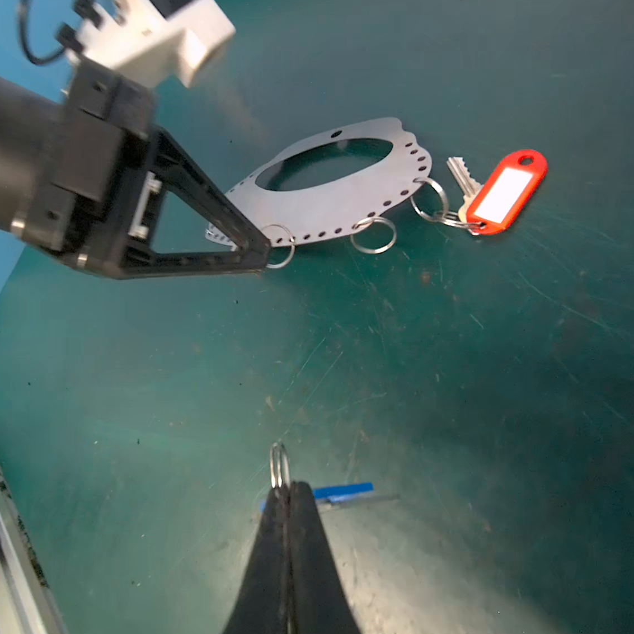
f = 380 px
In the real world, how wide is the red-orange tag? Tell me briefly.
2.1 cm wide.
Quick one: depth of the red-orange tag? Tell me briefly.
It's about 18.6 cm away.
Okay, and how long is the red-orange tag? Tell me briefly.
It measures roughly 4.9 cm.
